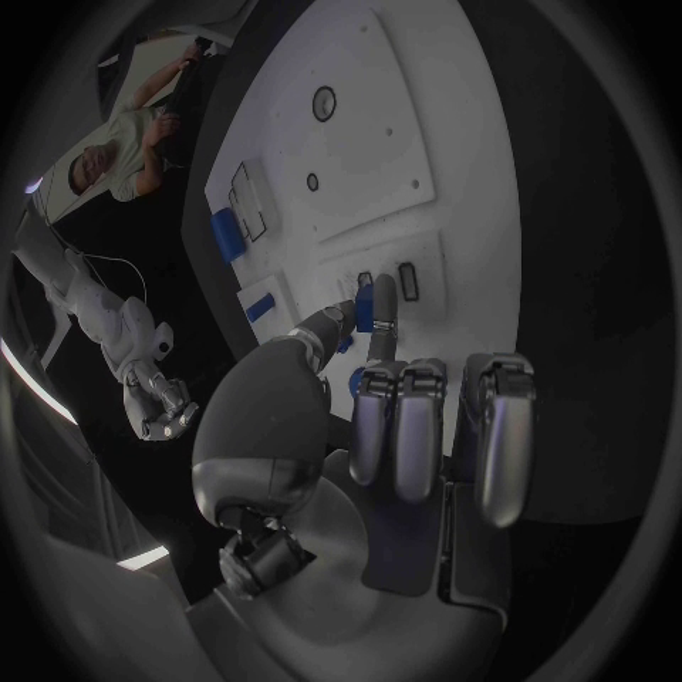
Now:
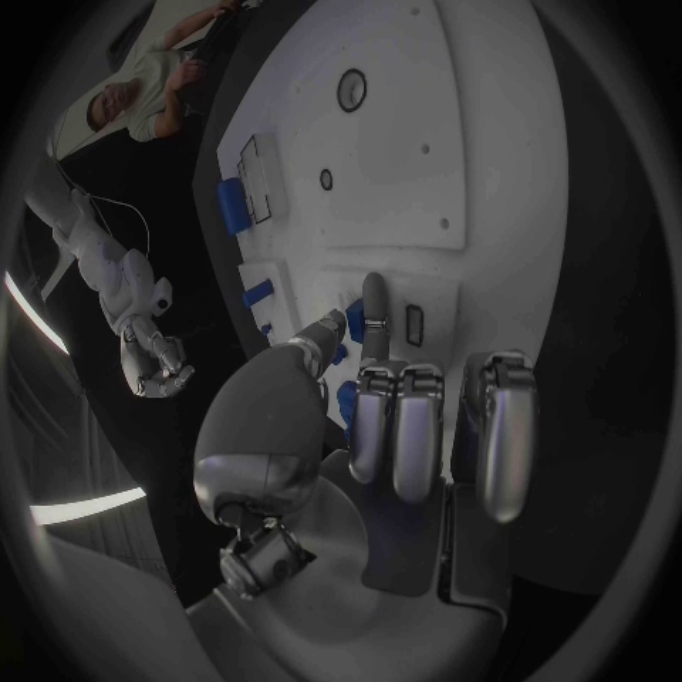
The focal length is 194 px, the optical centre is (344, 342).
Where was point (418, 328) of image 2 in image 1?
[412, 284]
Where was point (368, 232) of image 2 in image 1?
[355, 214]
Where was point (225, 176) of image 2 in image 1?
[215, 211]
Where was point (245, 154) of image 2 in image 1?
[235, 181]
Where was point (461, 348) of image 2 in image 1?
[453, 290]
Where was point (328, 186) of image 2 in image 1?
[315, 187]
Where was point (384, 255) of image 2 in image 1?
[371, 231]
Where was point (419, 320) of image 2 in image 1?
[412, 275]
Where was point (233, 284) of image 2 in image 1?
[232, 317]
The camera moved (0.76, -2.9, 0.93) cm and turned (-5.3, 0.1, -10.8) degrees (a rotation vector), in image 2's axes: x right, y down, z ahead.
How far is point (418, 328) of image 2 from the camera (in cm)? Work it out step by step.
In image 1: (412, 284)
Lens distortion: too large to triangulate
Estimated depth ≈ 11.8 cm
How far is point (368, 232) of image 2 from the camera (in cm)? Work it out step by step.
In image 1: (355, 214)
Lens distortion: too large to triangulate
Estimated depth ≈ 11.4 cm
